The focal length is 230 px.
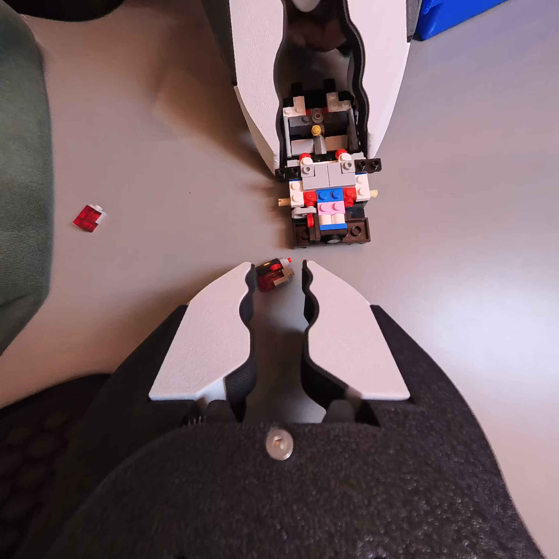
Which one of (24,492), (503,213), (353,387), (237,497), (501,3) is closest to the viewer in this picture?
(237,497)

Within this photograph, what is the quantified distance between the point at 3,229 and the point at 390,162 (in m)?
0.263

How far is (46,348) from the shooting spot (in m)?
0.160

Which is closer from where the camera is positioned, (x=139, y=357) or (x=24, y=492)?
(x=139, y=357)

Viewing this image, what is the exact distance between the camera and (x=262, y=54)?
0.402ft

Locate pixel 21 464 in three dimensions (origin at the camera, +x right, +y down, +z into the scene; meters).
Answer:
(-0.139, 0.100, 0.126)

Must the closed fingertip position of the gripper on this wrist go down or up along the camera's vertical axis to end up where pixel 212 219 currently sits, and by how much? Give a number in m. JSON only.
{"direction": "up", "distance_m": 0.035}

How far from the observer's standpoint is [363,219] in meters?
0.149

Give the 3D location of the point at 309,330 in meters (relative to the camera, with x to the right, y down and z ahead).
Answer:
(0.011, 0.018, 0.083)

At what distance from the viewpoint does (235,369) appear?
0.069 meters

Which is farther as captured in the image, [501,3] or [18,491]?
[501,3]

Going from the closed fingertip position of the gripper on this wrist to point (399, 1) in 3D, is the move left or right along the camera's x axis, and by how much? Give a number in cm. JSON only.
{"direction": "right", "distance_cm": 5.6}

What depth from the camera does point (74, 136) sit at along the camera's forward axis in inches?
7.48

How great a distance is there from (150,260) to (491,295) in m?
0.227

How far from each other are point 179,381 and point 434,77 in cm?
25.7

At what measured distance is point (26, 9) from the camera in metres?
0.212

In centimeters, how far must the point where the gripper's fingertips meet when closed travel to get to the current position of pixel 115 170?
15.3

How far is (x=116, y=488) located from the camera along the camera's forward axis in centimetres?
4.3

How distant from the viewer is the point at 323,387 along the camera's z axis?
0.069 m

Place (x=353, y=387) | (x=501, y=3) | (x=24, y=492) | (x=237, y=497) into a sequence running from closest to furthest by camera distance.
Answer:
(x=237, y=497), (x=353, y=387), (x=24, y=492), (x=501, y=3)

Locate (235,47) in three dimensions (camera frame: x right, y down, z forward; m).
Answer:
(-0.023, -0.120, 0.122)

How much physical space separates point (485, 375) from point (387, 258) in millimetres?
89

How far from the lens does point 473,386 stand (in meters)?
0.139

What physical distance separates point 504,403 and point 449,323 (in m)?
0.052

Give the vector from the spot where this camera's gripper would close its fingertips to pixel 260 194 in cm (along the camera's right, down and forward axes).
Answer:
(-1.4, -5.3, 2.6)

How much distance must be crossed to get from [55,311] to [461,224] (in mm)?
285

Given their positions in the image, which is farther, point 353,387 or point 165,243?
point 165,243
